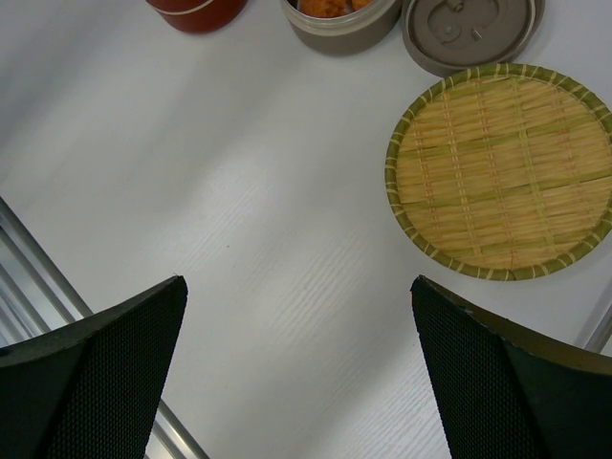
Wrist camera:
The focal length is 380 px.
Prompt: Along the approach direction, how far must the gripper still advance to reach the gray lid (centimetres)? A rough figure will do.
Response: About 27 centimeters.

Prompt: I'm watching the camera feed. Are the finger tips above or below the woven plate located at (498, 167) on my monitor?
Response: Below.

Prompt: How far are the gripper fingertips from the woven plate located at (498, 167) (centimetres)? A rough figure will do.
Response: About 24 centimeters.

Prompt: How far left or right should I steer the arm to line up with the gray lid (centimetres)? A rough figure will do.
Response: Right by 14 centimeters.

